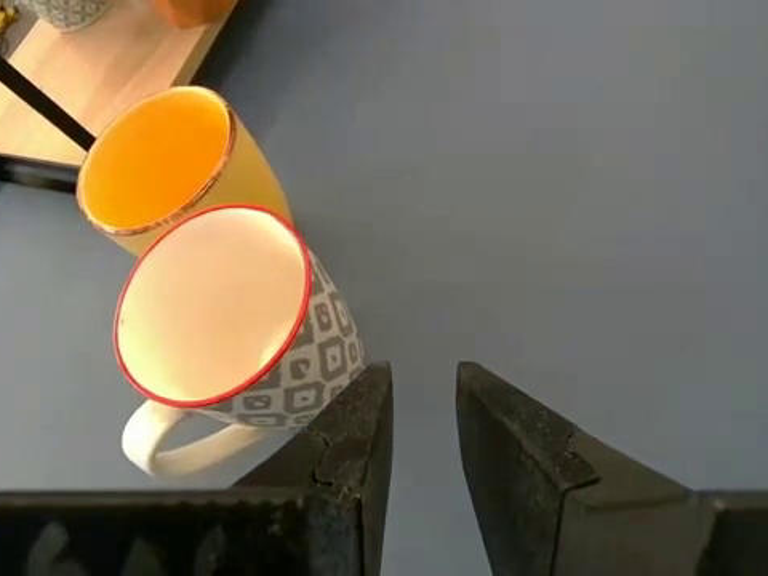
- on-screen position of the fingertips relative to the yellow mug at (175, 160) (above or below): below
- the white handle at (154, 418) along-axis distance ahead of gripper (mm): 71
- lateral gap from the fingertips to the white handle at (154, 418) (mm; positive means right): -95
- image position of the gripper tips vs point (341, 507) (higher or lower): higher
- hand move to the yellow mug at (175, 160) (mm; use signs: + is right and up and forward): -125, +26, +202
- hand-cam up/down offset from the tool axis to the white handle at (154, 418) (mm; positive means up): -56
